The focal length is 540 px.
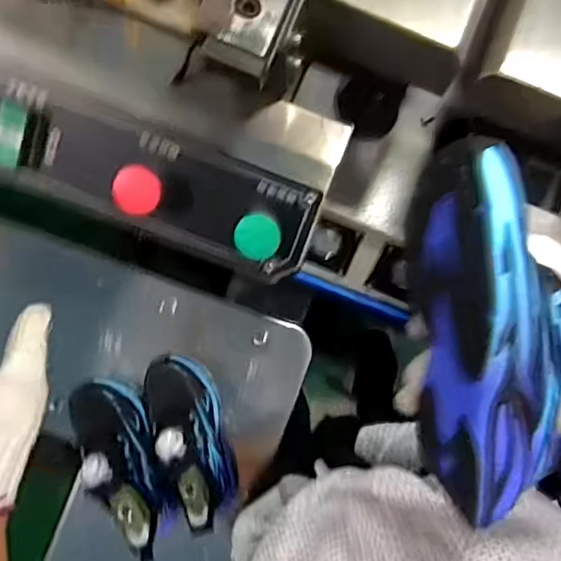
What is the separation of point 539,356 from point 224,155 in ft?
1.073

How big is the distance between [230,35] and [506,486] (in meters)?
0.330

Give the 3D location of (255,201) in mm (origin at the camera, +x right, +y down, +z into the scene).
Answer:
(-19, -72, 490)

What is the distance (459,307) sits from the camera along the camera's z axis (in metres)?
0.260

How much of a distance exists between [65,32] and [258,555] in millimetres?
553

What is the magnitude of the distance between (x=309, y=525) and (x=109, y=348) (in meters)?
0.394

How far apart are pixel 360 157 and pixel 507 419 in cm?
55.1

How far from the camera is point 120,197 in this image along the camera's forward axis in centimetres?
48.2

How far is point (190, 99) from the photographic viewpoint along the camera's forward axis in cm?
48.1

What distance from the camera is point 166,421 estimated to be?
0.677 meters

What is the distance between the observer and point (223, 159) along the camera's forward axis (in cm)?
48.7

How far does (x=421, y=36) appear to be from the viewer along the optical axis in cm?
40.2

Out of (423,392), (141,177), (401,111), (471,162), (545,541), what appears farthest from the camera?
(401,111)

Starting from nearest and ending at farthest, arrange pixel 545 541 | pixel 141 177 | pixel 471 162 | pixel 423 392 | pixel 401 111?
pixel 471 162 < pixel 423 392 < pixel 545 541 < pixel 141 177 < pixel 401 111

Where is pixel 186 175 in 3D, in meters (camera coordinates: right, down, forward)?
(-0.080, -0.095, 0.496)

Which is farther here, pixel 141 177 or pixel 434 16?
pixel 141 177

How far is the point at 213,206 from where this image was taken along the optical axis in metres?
0.496

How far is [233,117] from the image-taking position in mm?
480

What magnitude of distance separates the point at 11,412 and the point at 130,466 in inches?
12.49

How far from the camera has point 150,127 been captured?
480 millimetres

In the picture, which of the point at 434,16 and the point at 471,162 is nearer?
the point at 471,162

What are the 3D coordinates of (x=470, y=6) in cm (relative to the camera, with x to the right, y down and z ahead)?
(14.8, -21.2, 39.7)

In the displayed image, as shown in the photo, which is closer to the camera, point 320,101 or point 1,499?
point 1,499
